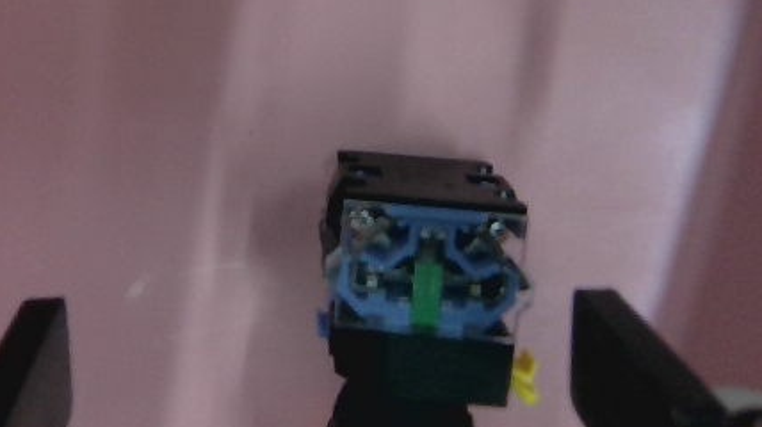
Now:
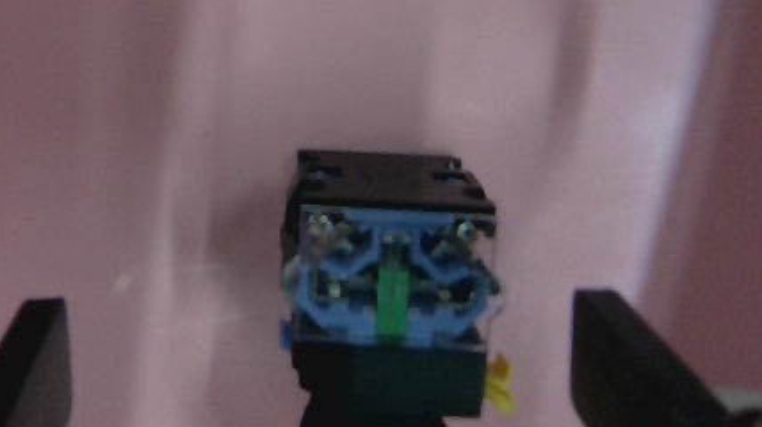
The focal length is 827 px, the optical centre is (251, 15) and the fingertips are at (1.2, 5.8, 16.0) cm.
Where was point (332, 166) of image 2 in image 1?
[371, 166]
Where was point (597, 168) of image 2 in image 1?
[620, 177]
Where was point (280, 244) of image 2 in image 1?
[319, 237]
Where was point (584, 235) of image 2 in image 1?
[608, 241]
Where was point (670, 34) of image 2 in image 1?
[693, 52]
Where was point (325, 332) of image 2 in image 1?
[363, 320]
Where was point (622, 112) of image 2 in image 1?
[645, 126]
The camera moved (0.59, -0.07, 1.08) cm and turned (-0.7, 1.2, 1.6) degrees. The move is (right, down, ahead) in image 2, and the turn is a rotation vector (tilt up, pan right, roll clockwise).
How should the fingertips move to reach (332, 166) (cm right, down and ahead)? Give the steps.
In image 1: (371, 166)
Lens distortion: small
Without the rotation = (371, 166) rotated by (0.7, -1.2, -1.6) degrees = (357, 152)
Parallax in x = 357 - 332 = 25 px
Pixels from centre = 357 - 251 = 106 px
Depth = (focal length · move right - pixels from centre · move ahead) / parallax = (827 · 0.59 - 106 · 1.08) / 25 = (487.93 - 114.48) / 25 = 373.45 / 25 = 14.9 cm
Right of the camera = (x - centre x) · depth / focal length = (332 - 251) · 14.9 / 827 = 1.5 cm
Down from the camera = (y - centre y) · depth / focal length = (166 - 15) · 14.9 / 827 = 2.7 cm
From the fingertips = (right, down, depth) - fingertips = (1.5, 2.7, 14.9) - (1.2, 5.8, 16.0) = (0.3, -3.1, -1.1) cm
If I closed now, would that point be between the fingertips? no
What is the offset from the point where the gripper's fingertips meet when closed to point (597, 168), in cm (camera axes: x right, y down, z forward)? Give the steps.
In image 1: (620, 177)
Lens distortion: small, but the parallax is too slight for a reliable depth
Depth by eye ≈ 16.3 cm
Right of the camera = (x - centre x) · depth / focal length = (597 - 251) · 16.3 / 827 = 6.8 cm
Down from the camera = (y - centre y) · depth / focal length = (168 - 15) · 16.3 / 827 = 3.0 cm
From the fingertips = (right, down, depth) - fingertips = (6.8, 3.0, 16.3) - (1.2, 5.8, 16.0) = (5.6, -2.8, 0.3) cm
If I closed now, would that point be between the fingertips? no
